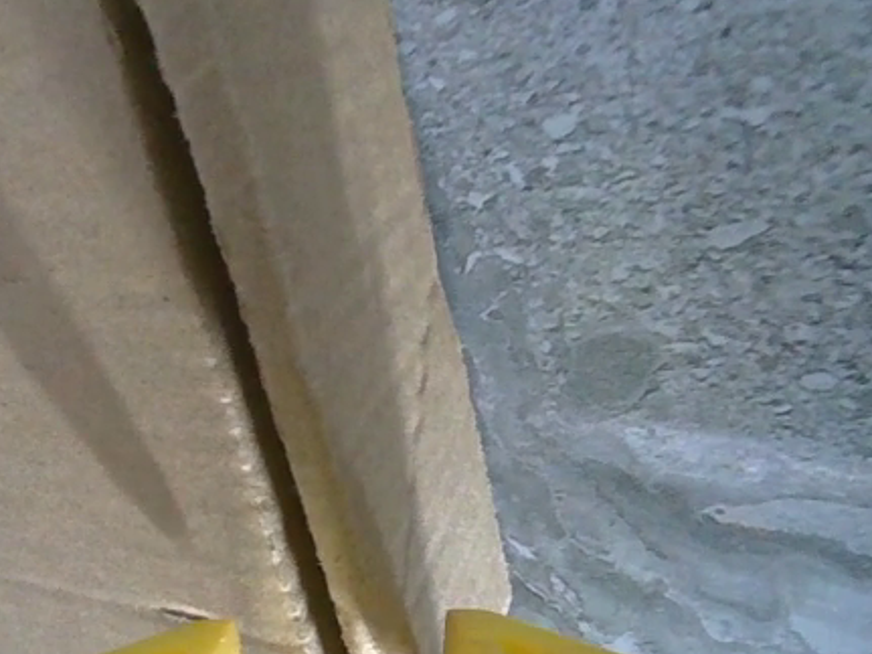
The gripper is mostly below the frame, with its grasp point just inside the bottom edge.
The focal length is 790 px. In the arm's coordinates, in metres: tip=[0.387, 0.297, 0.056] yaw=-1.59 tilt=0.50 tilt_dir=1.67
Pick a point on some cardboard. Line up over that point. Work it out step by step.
Cardboard: pixel (353, 397)
Spot straight below the gripper: (356, 631)
Gap right in the image ≈ -0.004 m
Gap up in the image ≈ 0.029 m
Image right, in the arm's axes = (cos(yaw), sin(yaw)) = (cos(-1.59), sin(-1.59)) = (-0.019, -1.000)
Image up, in the arm's axes = (-sin(yaw), cos(yaw)) = (1.000, -0.019)
Move = gap right × image right + gap up × image up = -0.004 × (-0.019, -1.000) + 0.029 × (1.000, -0.019) = (0.029, 0.003) m
New position = tip + move = (0.387, 0.297) + (0.029, 0.003) = (0.416, 0.300) m
Length of the move = √(0.029² + 0.003²) = 0.029 m
Lined up already (within 0.02 m)? 0.029 ≥ 0.02, so no
